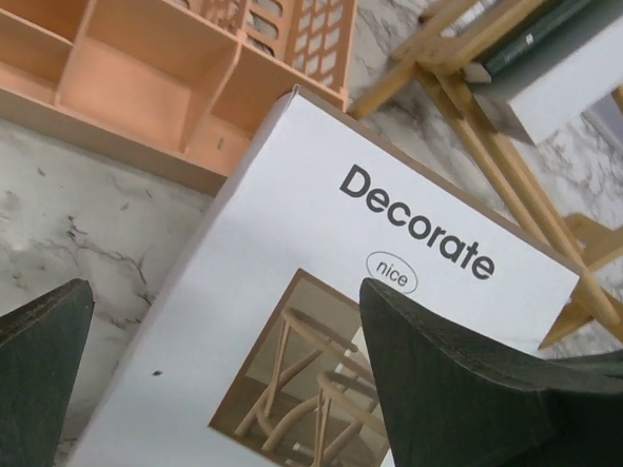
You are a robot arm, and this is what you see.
### If the dark green book slid straight toward the gripper, which way would it move across this image, right or left?
a) left
b) right
a

### If the dark green book were slid straight up to the top edge of the photo, would it still be in the right half?
a) yes
b) no
a

